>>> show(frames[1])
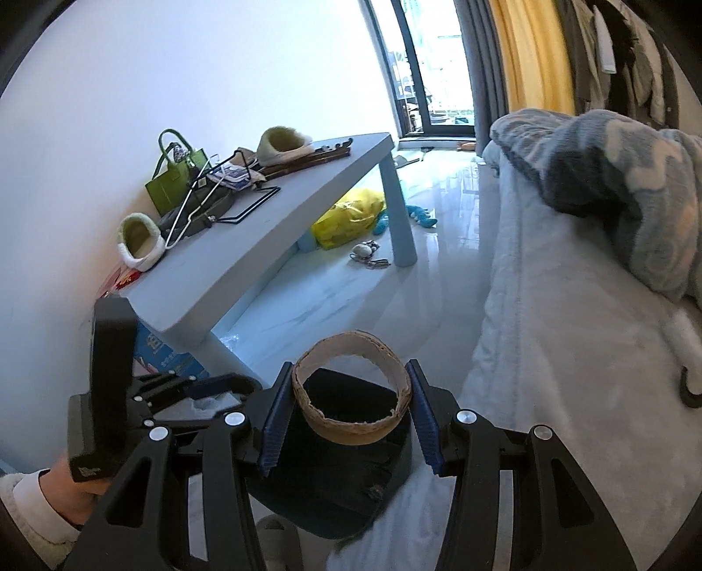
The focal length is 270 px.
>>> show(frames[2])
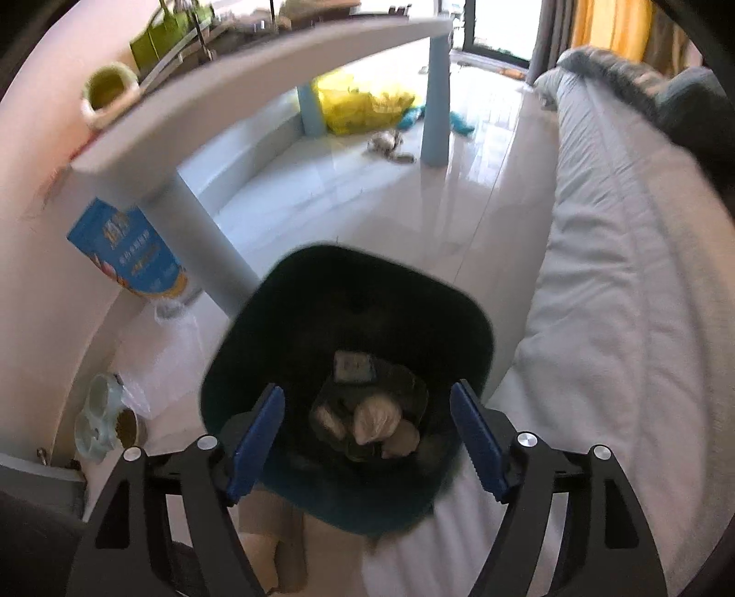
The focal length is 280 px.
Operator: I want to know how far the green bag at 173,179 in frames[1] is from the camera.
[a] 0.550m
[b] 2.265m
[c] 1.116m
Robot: [a] 0.550m
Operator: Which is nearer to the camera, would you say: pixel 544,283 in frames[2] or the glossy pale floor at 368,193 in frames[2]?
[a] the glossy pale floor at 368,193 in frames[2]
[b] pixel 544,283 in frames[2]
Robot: [b] pixel 544,283 in frames[2]
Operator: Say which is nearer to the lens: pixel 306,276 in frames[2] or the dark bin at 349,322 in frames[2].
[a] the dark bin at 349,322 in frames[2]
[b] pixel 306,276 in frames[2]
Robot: [b] pixel 306,276 in frames[2]
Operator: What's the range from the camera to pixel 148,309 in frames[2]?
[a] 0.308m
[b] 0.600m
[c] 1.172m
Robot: [b] 0.600m
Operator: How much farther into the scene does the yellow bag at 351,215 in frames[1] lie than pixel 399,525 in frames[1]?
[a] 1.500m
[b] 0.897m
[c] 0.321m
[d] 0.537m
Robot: [b] 0.897m
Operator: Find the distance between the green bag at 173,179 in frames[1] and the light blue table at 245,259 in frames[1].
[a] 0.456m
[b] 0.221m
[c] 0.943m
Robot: [a] 0.456m
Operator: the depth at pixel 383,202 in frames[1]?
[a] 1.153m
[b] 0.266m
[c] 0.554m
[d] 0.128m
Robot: [a] 1.153m
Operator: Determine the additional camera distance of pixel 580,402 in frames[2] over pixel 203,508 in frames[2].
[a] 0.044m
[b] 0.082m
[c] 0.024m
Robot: [b] 0.082m
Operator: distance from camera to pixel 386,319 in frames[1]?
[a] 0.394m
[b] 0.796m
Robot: [b] 0.796m
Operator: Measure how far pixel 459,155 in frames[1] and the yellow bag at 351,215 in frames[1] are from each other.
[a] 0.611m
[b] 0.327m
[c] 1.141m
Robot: [c] 1.141m
